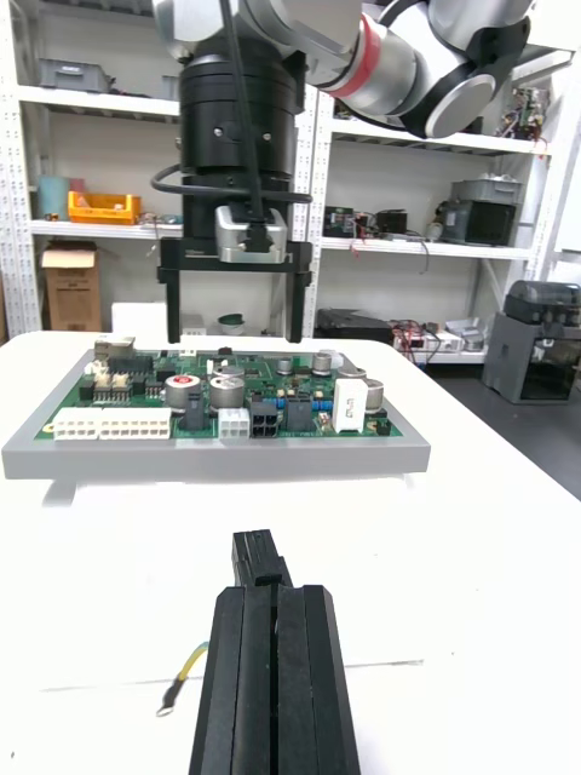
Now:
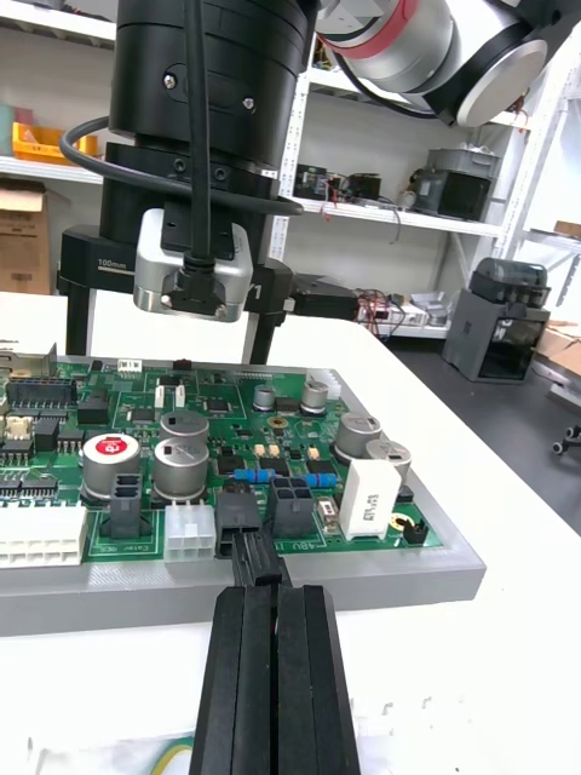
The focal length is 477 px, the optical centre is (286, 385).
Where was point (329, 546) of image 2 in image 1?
[324, 435]
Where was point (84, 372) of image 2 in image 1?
[155, 357]
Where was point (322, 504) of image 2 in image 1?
[321, 414]
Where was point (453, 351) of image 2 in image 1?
[492, 375]
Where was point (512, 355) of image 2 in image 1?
[554, 375]
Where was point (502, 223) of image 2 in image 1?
[532, 246]
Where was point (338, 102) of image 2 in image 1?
[360, 147]
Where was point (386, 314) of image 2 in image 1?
[421, 342]
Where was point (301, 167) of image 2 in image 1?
[329, 209]
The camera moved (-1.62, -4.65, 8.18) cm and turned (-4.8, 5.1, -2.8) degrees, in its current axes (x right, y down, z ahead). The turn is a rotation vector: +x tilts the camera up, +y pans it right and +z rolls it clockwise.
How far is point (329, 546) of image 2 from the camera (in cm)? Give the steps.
Same point in image 1: (324, 435)
Lens distortion: small
With the camera's turn undone = (324, 435) rotated by (4.8, -5.1, 2.8) degrees = (280, 396)
Parallax in y = 396 - 546 = -150 px
Pixels from centre = 396 - 385 = 11 px
Depth = (focal length · move down - pixels from centre · move ahead) / parallax = (477 · (-4.65) - 11 · 8.18) / (-150) = (-2218.05 - 89.98) / (-150) = -2308.03 / (-150) = 15.4 cm
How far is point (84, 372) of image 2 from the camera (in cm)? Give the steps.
Same point in image 1: (155, 357)
Lens distortion: small
With the camera's turn undone = (155, 357) rotated by (4.8, -5.1, 2.8) degrees = (109, 307)
Parallax in y = 307 - 372 = -65 px
Pixels from centre = 307 - 385 = -78 px
Depth = (focal length · move down - pixels from centre · move ahead) / parallax = (477 · (-4.65) - (-78) · 8.18) / (-65) = (-2218.05 - (-638.04)) / (-65) = -1580.01 / (-65) = 24.3 cm
